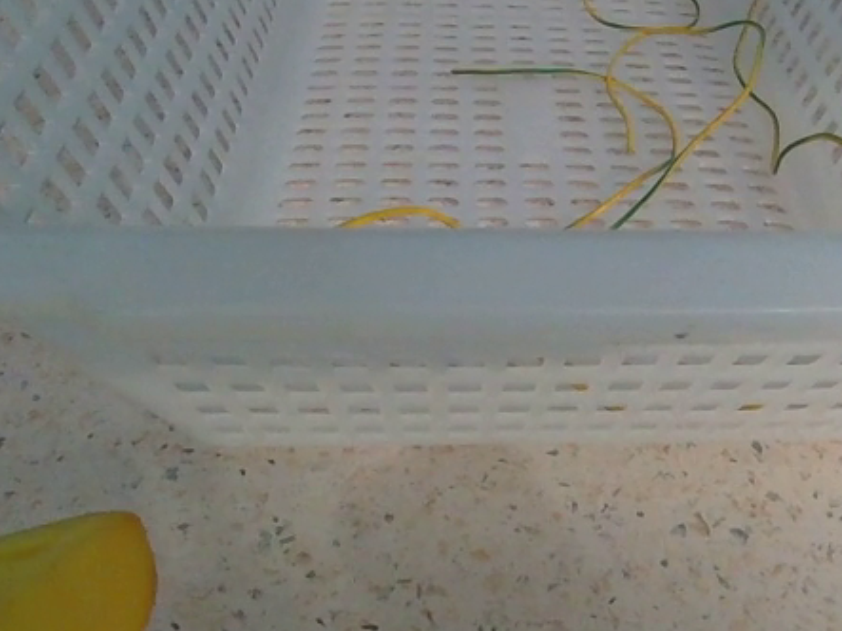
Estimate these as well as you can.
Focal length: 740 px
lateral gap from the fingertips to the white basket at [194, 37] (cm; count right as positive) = -10
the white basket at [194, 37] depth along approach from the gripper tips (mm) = 170
